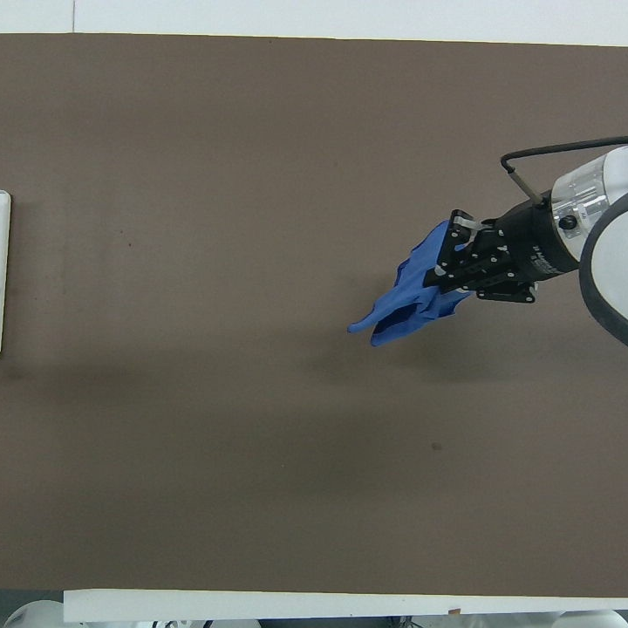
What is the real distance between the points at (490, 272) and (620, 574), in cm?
51.8
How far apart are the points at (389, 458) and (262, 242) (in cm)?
35.4
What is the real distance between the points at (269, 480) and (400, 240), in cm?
38.7
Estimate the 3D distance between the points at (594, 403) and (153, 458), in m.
0.625
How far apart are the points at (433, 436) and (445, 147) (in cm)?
41.8
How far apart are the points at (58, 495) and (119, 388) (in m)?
0.163
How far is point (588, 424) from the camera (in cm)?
84.1
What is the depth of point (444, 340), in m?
0.848
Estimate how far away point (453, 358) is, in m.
0.847
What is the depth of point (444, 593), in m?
0.820
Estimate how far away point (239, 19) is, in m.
0.887
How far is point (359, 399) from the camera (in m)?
0.839
